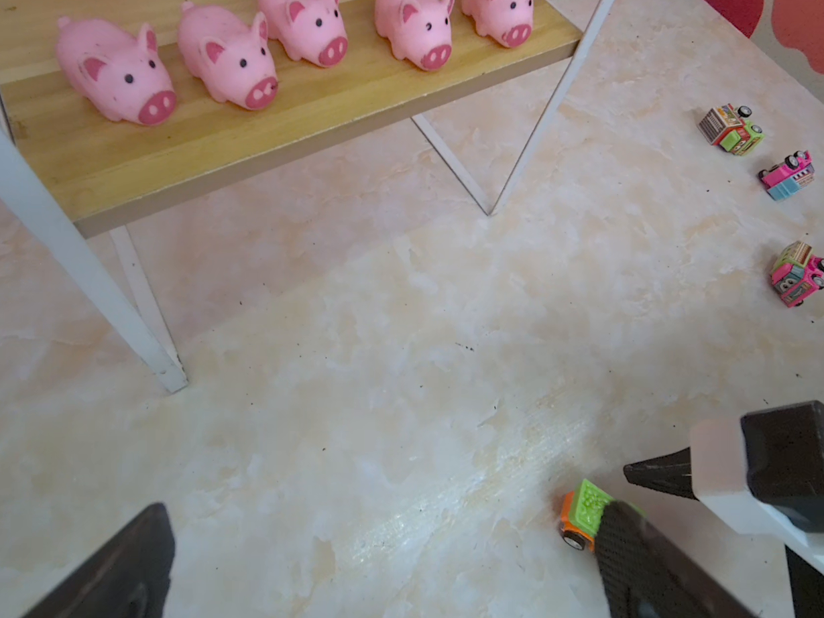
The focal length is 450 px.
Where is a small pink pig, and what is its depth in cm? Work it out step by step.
Location: (112, 66)
Edges: (111, 119), (120, 28)
Span in the image = √((120 - 111)² + (119 - 28)²) = 91 px
Physical span ≈ 3.4 cm
Distance from the camera = focal length · physical span / span in the image = 450 · 3.4 / 91 = 16.8 cm
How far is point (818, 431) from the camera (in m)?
0.152
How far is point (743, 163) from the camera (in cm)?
49.0
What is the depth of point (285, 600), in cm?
24.9
